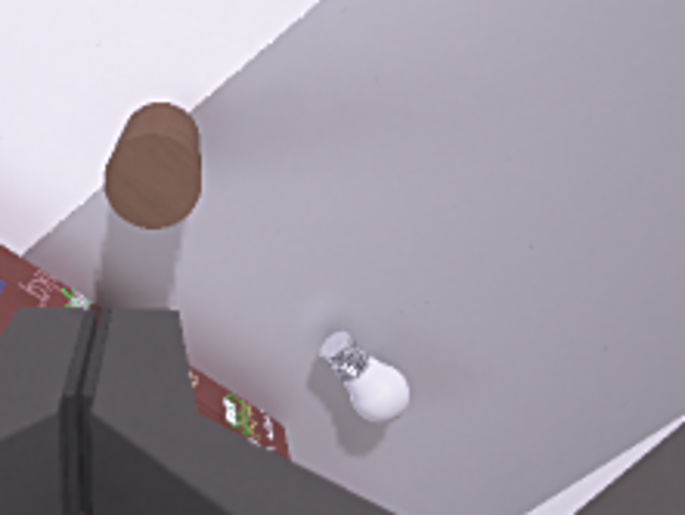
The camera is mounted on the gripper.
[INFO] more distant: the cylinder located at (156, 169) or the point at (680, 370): the point at (680, 370)
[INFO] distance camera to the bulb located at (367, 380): 28.5 centimeters
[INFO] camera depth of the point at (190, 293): 27.9 centimeters
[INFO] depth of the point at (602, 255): 30.7 centimeters
